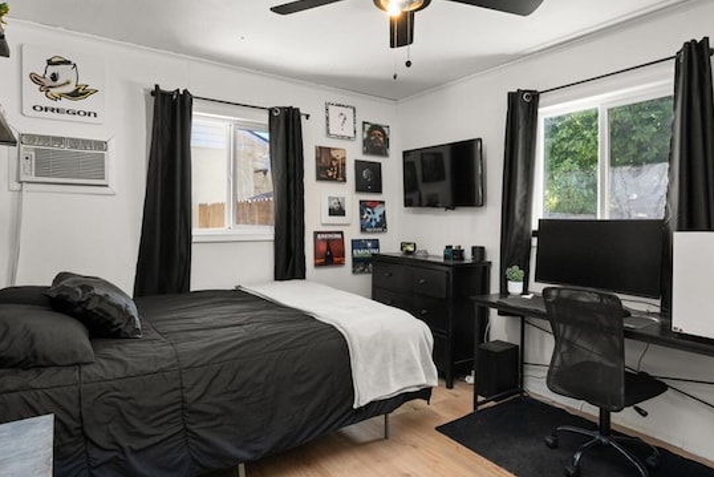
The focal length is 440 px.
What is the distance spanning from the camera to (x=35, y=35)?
2.93 meters

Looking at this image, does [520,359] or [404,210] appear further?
[404,210]

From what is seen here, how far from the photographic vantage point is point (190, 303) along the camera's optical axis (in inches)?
117

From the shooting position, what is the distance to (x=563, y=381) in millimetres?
2433

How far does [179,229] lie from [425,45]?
2.33 m

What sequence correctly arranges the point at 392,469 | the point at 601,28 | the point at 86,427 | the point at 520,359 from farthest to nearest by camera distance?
1. the point at 520,359
2. the point at 601,28
3. the point at 392,469
4. the point at 86,427

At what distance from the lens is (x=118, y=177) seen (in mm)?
3270

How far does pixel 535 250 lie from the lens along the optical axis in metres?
3.45

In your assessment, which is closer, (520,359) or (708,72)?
(708,72)

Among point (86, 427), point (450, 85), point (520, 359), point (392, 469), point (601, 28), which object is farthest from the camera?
point (450, 85)

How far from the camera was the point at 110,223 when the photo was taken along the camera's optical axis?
10.6 feet

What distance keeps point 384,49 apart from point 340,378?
241 cm

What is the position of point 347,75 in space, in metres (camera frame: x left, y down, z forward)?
(0.09, -1.48, 3.92)

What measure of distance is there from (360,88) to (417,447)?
3231 millimetres

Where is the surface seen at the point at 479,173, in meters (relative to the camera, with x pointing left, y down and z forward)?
(-1.06, -0.57, 3.77)

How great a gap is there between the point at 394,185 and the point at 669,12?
2763 millimetres

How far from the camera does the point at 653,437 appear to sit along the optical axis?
279cm

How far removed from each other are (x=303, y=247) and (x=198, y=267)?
92 cm

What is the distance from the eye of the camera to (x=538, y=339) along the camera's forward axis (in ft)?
11.4

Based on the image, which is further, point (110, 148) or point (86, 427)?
point (110, 148)

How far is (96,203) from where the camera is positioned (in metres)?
3.18

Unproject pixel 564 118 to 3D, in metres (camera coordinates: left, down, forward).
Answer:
(-1.63, -0.94, 3.39)

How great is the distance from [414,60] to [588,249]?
1.97 m
